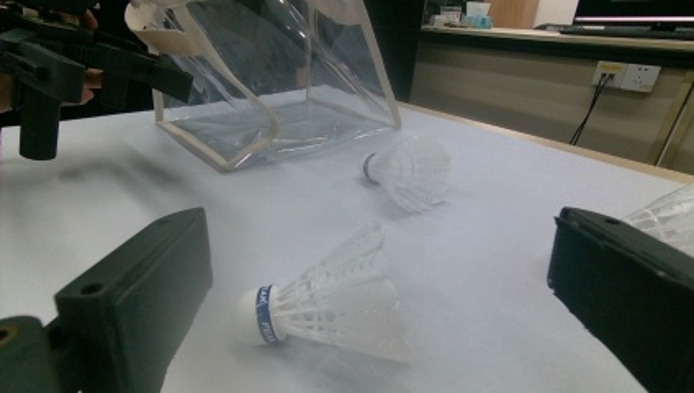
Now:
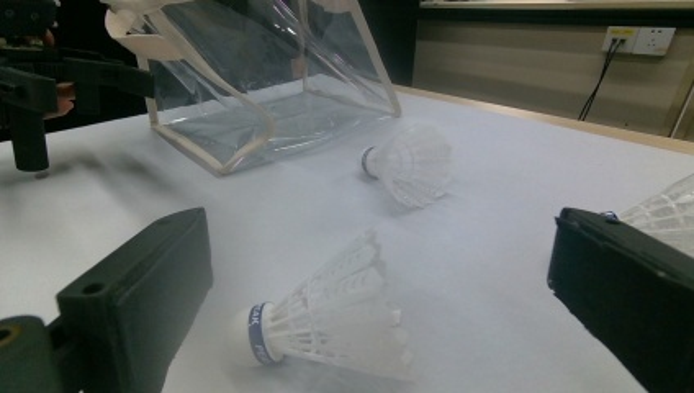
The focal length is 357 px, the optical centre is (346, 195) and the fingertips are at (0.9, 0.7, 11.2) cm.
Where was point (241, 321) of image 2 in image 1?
[250, 299]
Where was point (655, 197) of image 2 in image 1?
[639, 211]
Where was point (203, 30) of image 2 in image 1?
[222, 28]
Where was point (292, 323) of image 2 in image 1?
[298, 302]
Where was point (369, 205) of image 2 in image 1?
[369, 207]
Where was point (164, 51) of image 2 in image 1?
[182, 46]
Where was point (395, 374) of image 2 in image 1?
[394, 354]
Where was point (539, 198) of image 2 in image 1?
[532, 210]
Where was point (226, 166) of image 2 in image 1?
[230, 163]
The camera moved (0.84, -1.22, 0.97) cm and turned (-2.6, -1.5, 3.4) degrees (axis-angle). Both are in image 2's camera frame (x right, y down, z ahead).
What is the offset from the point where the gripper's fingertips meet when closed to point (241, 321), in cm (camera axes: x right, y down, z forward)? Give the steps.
Match in image 1: (250, 299)
Lens distortion: small
Corrected for the turn = (250, 299) rotated by (2.6, 1.5, -3.4) degrees = (267, 286)
Parallax in y = 286 - 321 = -35 px
Pixels from centre = 286 - 195 = 91 px
Depth = (focal length × move down - pixels from centre × move ahead) / parallax = (357 × (-1.22) - 91 × 0.97) / (-35) = (-435.54 - 88.27) / (-35) = -523.81 / (-35) = 15.0 cm
Right of the camera = (x - centre x) × depth / focal length = (241 - 346) × 15.0 / 357 = -4.4 cm
Down from the camera = (y - centre y) × depth / focal length = (321 - 195) × 15.0 / 357 = 5.3 cm
Offset = (right, down, depth) - fingertips = (-4.4, 5.3, 15.0) - (0.9, 0.7, 11.2) = (-5.3, 4.6, 3.8) cm
Between the fingers? no
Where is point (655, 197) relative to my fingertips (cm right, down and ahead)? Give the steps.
Match in image 1: (639, 211)
Lens distortion: small
Corrected for the turn = (639, 211) rotated by (2.6, 1.5, -3.4) degrees = (655, 177)
Parallax in y = 177 - 197 = -20 px
Pixels from centre = 177 - 195 = -18 px
Depth = (focal length × move down - pixels from centre × move ahead) / parallax = (357 × (-1.22) - (-18) × 0.97) / (-20) = (-435.54 - (-17.46)) / (-20) = -418.08 / (-20) = 20.9 cm
Right of the camera ≈ 18.3 cm
Down from the camera ≈ 0.1 cm
Offset = (right, down, depth) - fingertips = (18.3, 0.1, 20.9) - (0.9, 0.7, 11.2) = (17.4, -0.6, 9.7) cm
Between the fingers? no
